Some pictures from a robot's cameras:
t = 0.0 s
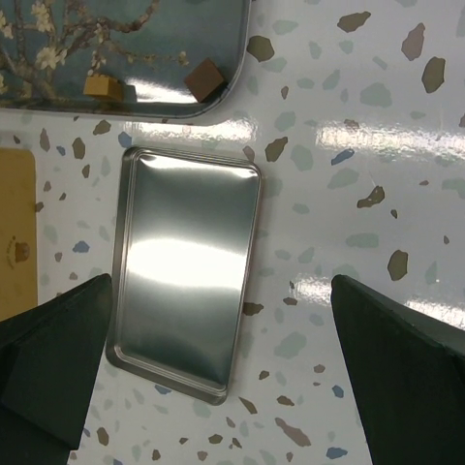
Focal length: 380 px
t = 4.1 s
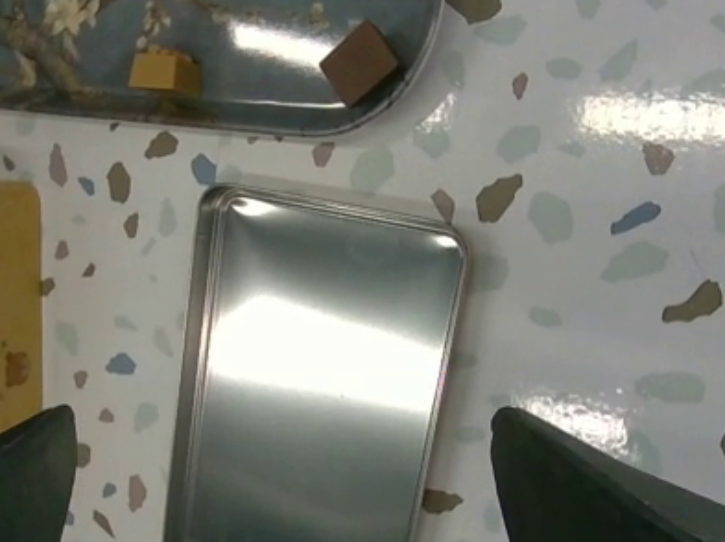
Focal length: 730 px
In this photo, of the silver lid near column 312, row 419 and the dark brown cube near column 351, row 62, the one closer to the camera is the dark brown cube.
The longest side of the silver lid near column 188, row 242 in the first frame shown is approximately 19.6 cm.
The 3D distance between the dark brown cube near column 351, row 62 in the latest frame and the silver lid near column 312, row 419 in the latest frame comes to 14.4 cm.
